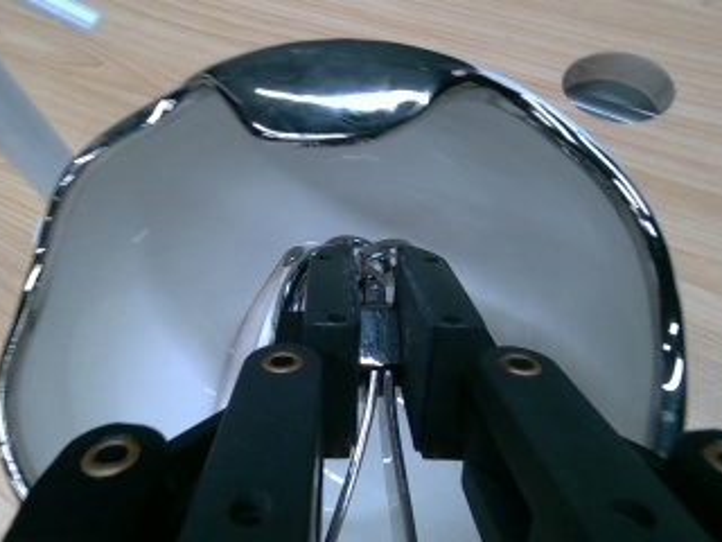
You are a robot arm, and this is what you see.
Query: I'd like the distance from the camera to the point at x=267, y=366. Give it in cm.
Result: 7.2 centimetres
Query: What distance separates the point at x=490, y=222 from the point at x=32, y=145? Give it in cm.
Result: 15.2 centimetres
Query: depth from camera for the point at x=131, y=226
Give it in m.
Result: 0.121 metres
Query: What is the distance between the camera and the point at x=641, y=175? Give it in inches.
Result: 8.5 inches
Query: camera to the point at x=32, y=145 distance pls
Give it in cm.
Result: 16.0 centimetres
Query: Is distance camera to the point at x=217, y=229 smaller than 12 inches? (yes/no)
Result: yes
